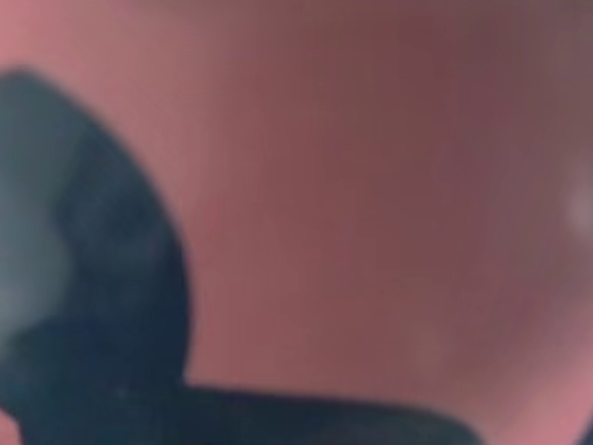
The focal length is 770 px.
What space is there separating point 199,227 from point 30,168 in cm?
1.1

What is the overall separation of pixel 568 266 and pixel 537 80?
1.4cm

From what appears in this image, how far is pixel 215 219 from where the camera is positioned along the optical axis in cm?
4.6

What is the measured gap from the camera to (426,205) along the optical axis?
4.7 cm

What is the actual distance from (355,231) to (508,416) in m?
0.023

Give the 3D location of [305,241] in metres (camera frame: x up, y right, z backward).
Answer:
(-0.001, 0.000, -0.047)

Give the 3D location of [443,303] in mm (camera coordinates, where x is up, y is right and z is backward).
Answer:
(-5, 9, -51)

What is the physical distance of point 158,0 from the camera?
1.56 inches

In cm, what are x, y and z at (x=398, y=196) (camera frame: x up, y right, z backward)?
(0.2, 0.6, -4.6)

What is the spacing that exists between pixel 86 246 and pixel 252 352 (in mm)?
13

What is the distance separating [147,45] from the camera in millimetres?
41

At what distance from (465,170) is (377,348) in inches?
0.54

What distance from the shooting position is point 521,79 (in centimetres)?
4.3

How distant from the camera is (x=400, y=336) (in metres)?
0.052

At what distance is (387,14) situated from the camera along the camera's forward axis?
40mm

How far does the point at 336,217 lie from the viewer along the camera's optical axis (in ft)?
0.152

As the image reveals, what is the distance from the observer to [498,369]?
0.056 metres
